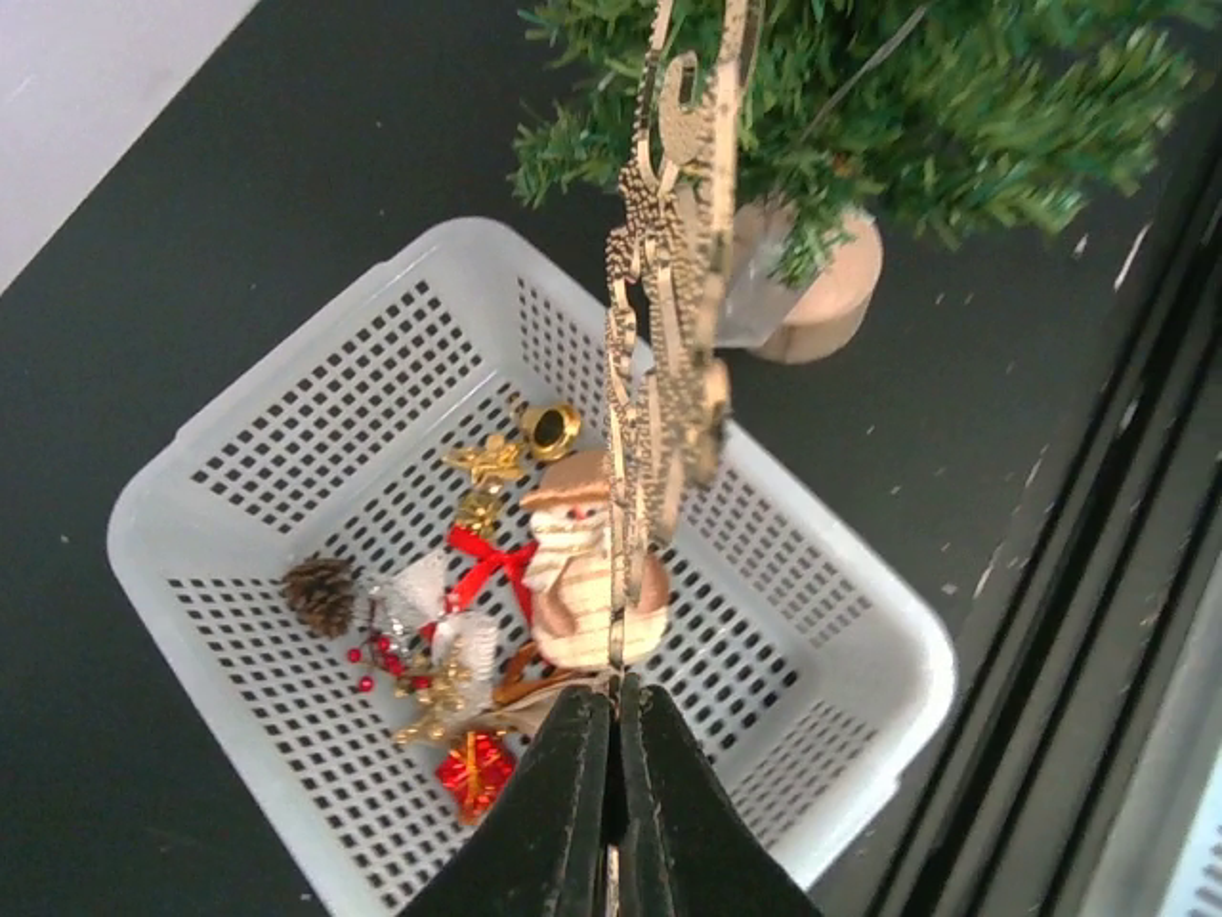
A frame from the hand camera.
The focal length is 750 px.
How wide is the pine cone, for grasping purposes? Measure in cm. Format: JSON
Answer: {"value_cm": 3.9}
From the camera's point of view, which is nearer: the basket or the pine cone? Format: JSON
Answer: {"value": "basket"}
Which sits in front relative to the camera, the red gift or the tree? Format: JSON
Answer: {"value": "tree"}
